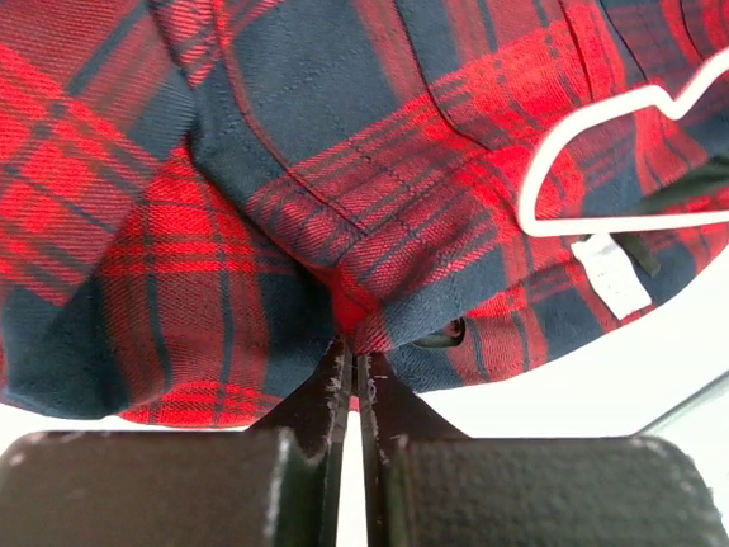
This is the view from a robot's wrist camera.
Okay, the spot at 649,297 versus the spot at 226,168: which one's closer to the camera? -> the spot at 226,168
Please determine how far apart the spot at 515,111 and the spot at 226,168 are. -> roughly 10.1 cm
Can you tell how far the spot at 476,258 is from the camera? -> roughly 15.1 cm
